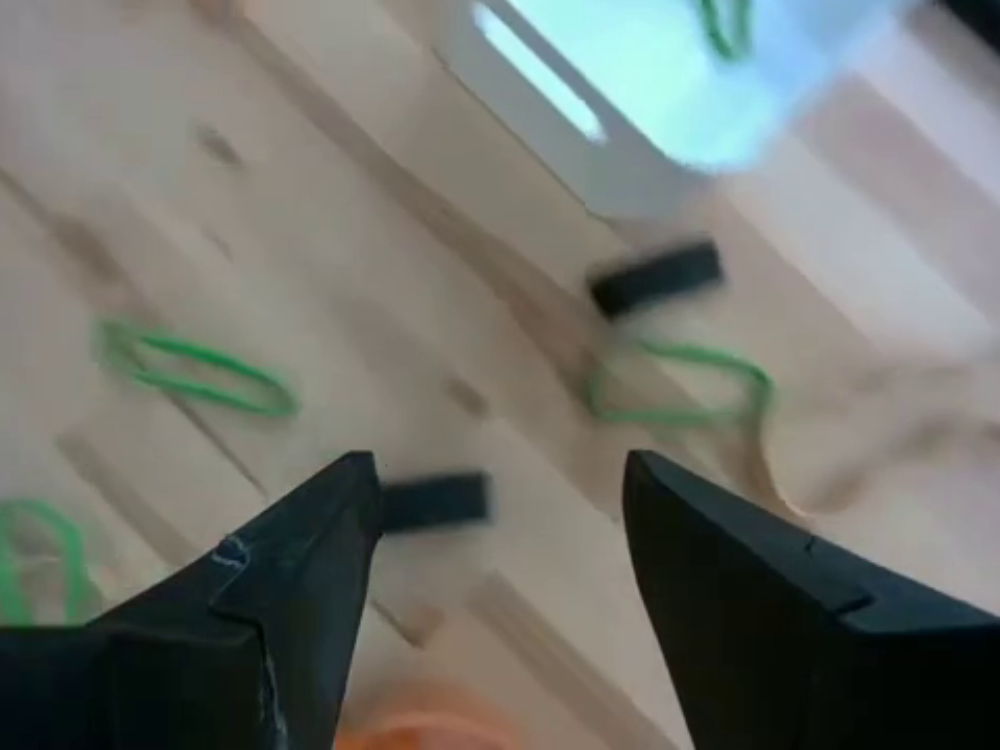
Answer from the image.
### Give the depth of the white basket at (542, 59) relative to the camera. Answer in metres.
0.213m

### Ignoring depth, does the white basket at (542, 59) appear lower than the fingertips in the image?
no

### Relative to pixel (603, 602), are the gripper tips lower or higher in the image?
higher

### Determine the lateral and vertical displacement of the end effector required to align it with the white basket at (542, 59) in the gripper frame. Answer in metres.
0.018m right / 0.073m up

